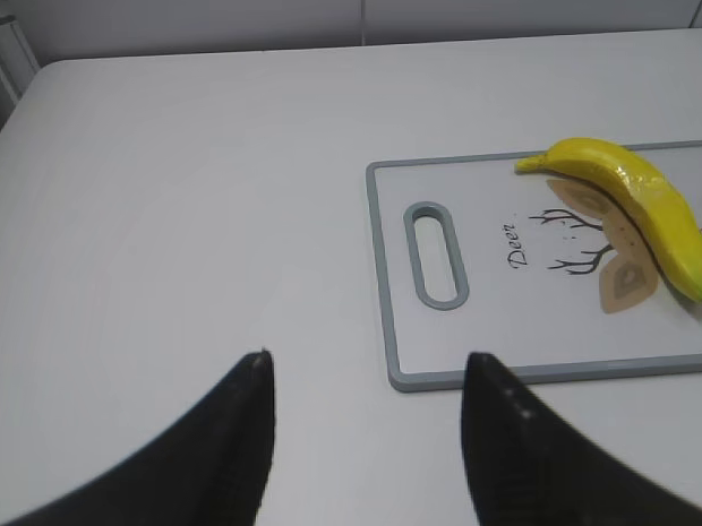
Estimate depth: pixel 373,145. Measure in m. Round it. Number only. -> 0.54
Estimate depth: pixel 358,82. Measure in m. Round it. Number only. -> 0.61
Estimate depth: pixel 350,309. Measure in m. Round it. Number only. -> 0.41
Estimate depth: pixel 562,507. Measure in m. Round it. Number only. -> 0.07
